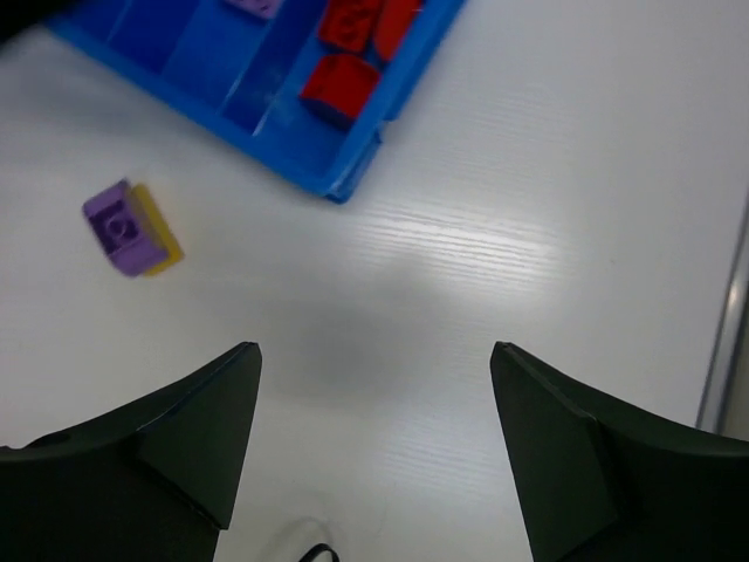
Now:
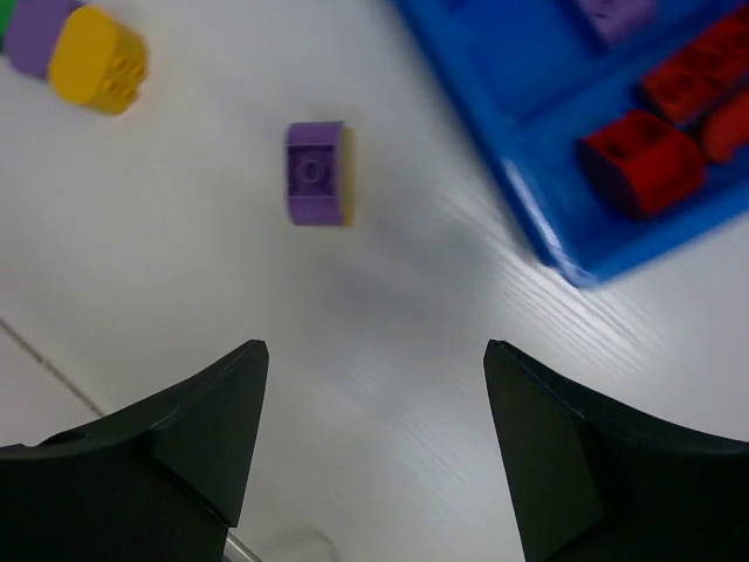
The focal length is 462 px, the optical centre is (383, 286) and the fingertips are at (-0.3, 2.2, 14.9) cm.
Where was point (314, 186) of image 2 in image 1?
[126, 238]
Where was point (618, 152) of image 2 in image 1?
[319, 90]
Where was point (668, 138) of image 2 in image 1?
[339, 62]
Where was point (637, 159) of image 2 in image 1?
[327, 87]
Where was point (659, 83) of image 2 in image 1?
[331, 30]
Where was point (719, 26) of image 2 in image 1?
out of view
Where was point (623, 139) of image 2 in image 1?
[318, 79]
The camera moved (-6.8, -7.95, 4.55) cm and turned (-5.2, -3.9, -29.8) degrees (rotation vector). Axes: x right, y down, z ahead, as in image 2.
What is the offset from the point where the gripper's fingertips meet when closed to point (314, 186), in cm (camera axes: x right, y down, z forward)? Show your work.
Same point in image 1: (126, 238)
Lens distortion: small
Corrected for the turn = (126, 238) rotated by (5.2, 3.9, 29.8) degrees = (226, 86)
Shift in y = 86 - 186 = -100 px
Pixels from centre = 86 - 286 = -200 px
Depth = (focal length * move down - pixels from centre * move ahead) / shift = (462 * (-7.95) - (-200) * 4.55) / (-100) = (-3672.9 - (-910)) / (-100) = -2762.9 / (-100) = 27.6 cm
Right of the camera = (x - centre x) * depth / focal length = (314 - 383) * 27.6 / 462 = -4.1 cm
Down from the camera = (y - centre y) * depth / focal length = (186 - 286) * 27.6 / 462 = -6.0 cm
Offset = (right, down, depth) - fingertips = (-4.1, -6.0, 27.6) - (-0.3, 2.2, 14.9) = (-3.8, -8.2, 12.7) cm
Would the fingertips close on that exact spot? no
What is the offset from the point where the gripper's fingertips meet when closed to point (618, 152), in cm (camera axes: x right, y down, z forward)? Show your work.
Same point in image 1: (319, 90)
Lens distortion: small
Corrected for the turn = (319, 90) rotated by (5.2, 3.9, 29.8) degrees = (469, 42)
Shift in x = 469 - 618 = -149 px
Pixels from centre = 469 - 383 = 86 px
Depth = (focal length * move right - pixels from centre * move ahead) / shift = (462 * (-6.8) - 86 * 4.55) / (-149) = (-3141.6 - 391.3) / (-149) = -3532.9 / (-149) = 23.7 cm
Right of the camera = (x - centre x) * depth / focal length = (618 - 383) * 23.7 / 462 = 12.1 cm
Down from the camera = (y - centre y) * depth / focal length = (152 - 286) * 23.7 / 462 = -6.9 cm
Offset = (right, down, depth) - fingertips = (12.1, -6.9, 23.7) - (-0.3, 2.2, 14.9) = (12.4, -9.1, 8.8) cm
Would the fingertips close on that exact spot? no
